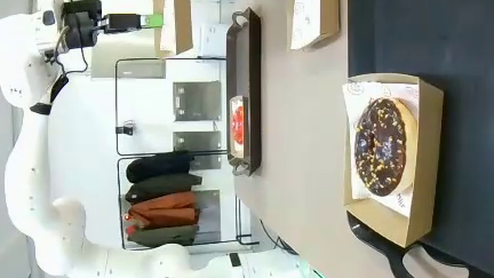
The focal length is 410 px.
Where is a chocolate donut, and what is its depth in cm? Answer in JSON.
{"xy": [383, 148], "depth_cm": 37.5}
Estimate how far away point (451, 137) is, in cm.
32.8
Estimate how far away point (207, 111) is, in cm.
416.0
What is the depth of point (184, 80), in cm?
401.2
